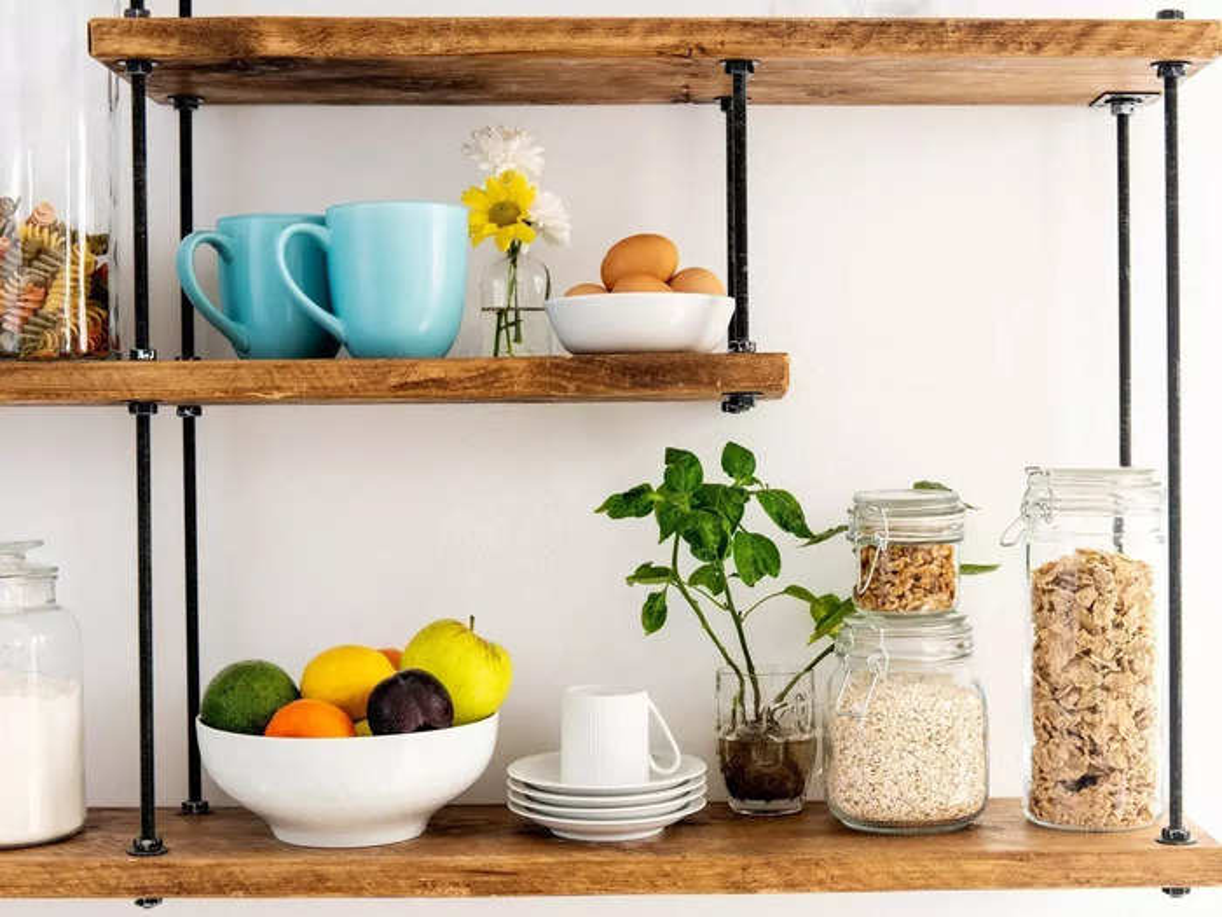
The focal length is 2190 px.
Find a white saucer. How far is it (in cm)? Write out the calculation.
Position in the image: (552, 776)
Opposite edges: (508, 772), (700, 776)
Size in the image = √((700 − 508)² + (776 − 772)²) = 192 px
Actual size ≈ 13.4 cm
Distance = focal length × actual size ÷ size in the image = 2190 × 13.4 ÷ 192 = 152.8 cm
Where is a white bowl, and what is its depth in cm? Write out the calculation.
Position in the image: (346, 781)
Opposite edges: (217, 785), (486, 767)
Size in the image = √((486 − 217)² + (785 − 767)²) = 270 px
Actual size ≈ 17.8 cm
Distance = focal length × actual size ÷ size in the image = 2190 × 17.8 ÷ 270 = 144.4 cm
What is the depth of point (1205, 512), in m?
1.627
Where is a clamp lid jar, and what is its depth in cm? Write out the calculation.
Position in the image: (905, 727)
Opposite edges: (901, 620), (908, 832)
Size in the image = √((908 − 901)² + (832 − 620)²) = 212 px
Actual size ≈ 14.3 cm
Distance = focal length × actual size ÷ size in the image = 2190 × 14.3 ÷ 212 = 147.7 cm
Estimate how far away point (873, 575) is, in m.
1.498
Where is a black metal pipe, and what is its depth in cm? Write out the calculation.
Position in the image: (142, 479)
Opposite edges: (135, 4), (149, 849)
Size in the image = √((149 − 135)² + (849 − 4)²) = 845 px
Actual size ≈ 56.5 cm
Distance = focal length × actual size ÷ size in the image = 2190 × 56.5 ÷ 845 = 146.4 cm
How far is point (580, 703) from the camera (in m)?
1.491
